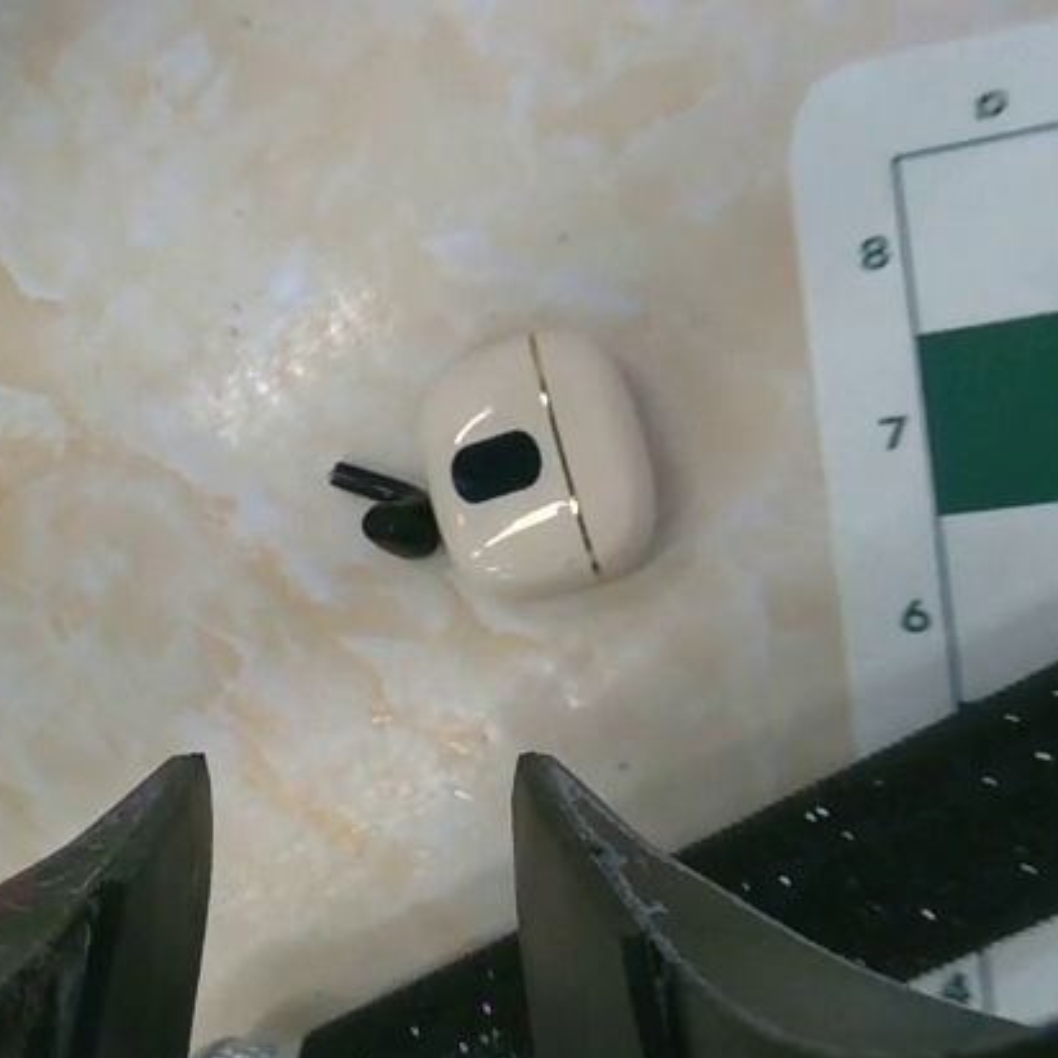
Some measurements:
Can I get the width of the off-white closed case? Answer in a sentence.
The real width of the off-white closed case is roughly 4.4 cm.
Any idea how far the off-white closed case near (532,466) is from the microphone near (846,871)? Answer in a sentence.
Measured point to point, the off-white closed case and the microphone are 9.6 cm apart.
